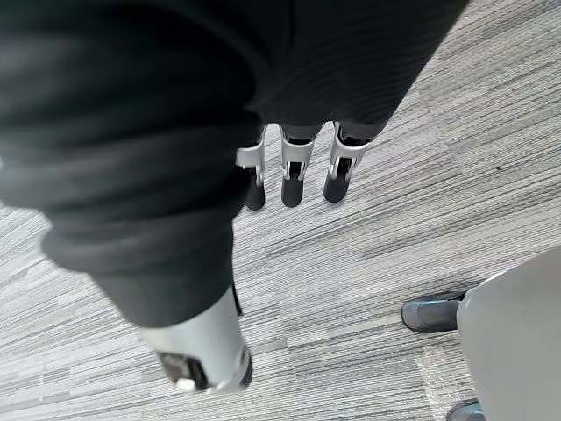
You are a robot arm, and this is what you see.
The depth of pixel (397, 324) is 20.1in.
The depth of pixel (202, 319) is 2.9in.
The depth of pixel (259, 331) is 24.4in.
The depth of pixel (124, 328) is 30.6in.
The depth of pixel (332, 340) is 21.8in.
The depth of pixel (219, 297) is 2.9in.
